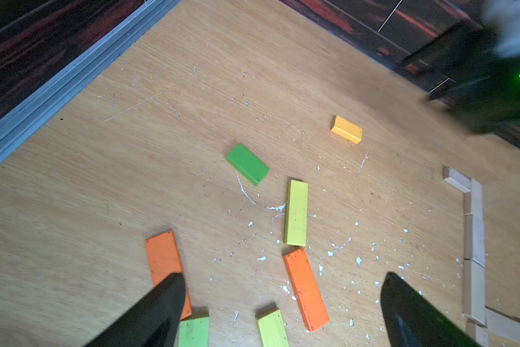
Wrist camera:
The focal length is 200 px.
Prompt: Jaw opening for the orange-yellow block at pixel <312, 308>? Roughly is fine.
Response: 3 cm

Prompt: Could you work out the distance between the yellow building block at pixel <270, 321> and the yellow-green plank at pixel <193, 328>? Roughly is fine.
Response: 8 cm

